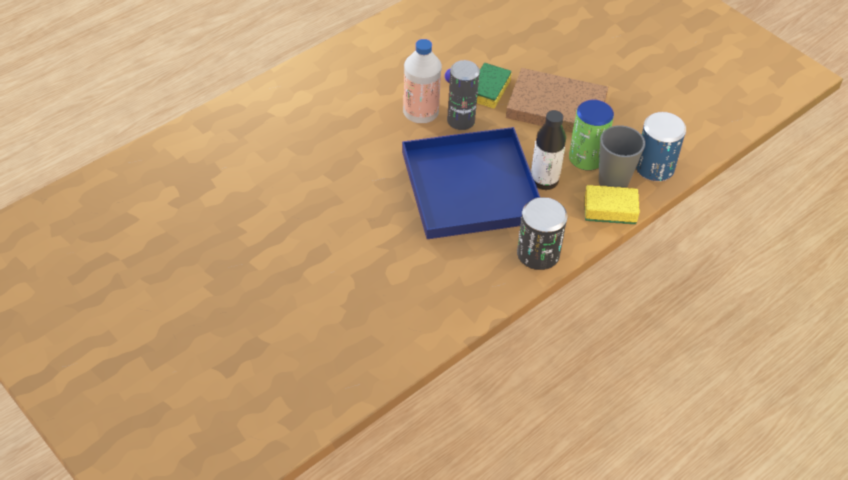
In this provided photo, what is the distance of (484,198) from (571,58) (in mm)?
428

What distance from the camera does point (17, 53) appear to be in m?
3.380

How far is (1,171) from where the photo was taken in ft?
10.119

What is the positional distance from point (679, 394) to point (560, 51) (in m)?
0.857

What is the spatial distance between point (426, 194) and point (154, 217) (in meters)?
0.477

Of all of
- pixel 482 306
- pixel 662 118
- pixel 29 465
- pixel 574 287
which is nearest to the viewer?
pixel 482 306

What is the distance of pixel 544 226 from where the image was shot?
193.3 cm

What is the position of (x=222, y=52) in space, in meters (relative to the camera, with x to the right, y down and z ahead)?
(-0.579, -0.539, 3.411)

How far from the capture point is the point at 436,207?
209.6 centimetres

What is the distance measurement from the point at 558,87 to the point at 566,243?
1.209ft

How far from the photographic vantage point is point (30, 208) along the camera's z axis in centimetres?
206.8

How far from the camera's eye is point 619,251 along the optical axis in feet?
9.766

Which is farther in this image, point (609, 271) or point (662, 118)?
point (609, 271)

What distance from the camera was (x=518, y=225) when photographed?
81.68 inches

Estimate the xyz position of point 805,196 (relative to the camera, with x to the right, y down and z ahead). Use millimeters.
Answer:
(1002, -114, 3119)

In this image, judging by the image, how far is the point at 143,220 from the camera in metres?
2.058

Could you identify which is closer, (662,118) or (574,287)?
(662,118)
